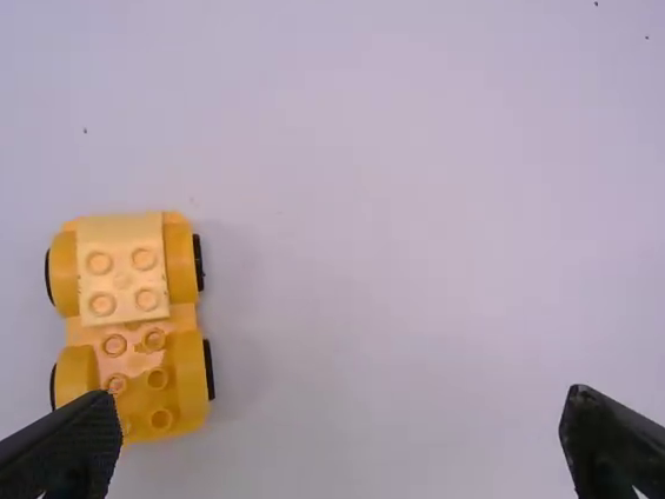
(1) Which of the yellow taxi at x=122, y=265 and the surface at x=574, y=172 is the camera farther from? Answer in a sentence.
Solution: Of the yellow taxi at x=122, y=265 and the surface at x=574, y=172, the one with the larger depth is the surface at x=574, y=172.
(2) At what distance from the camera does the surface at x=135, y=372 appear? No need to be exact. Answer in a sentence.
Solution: The distance from the camera to the surface at x=135, y=372 is 0.19 m.
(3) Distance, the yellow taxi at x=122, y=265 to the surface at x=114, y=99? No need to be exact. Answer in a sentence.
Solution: The distance from the yellow taxi at x=122, y=265 to the surface at x=114, y=99 is 0.10 m.
